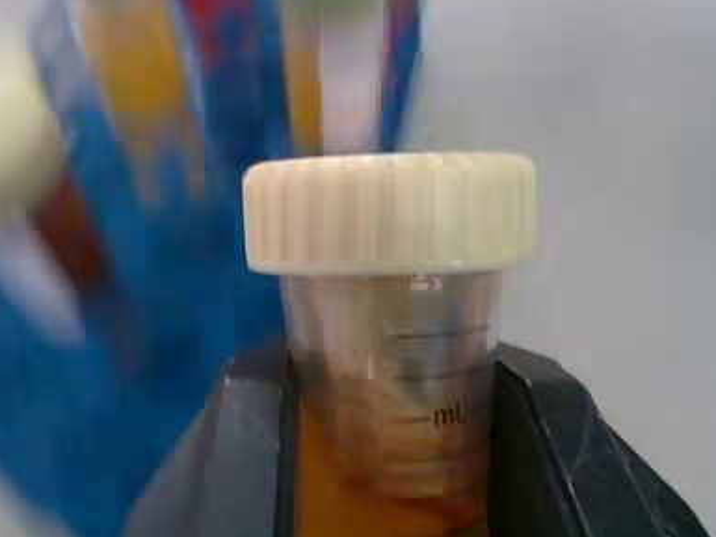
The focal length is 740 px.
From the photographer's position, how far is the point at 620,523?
0.206ft

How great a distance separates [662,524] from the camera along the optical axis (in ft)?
0.21

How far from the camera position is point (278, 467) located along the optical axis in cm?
6.5

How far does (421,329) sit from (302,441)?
0.02 m

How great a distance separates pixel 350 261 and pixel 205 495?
0.03 metres

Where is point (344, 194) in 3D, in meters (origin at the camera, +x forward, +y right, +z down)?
(0.074, -0.001, -0.007)

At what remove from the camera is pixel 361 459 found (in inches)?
3.18

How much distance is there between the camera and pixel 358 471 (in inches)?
3.20

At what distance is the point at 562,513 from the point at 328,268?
0.03 meters

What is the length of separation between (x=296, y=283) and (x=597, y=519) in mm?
39

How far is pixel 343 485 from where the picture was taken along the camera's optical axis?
82 mm

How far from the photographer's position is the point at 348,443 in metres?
0.08

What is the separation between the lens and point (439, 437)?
0.08 metres

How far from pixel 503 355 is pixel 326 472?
0.98 inches

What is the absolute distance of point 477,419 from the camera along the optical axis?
82 millimetres

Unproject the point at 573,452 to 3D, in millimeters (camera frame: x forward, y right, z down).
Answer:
(70, 21, 18)

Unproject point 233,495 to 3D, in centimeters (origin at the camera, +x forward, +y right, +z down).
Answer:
(6.2, -1.1, 2.0)
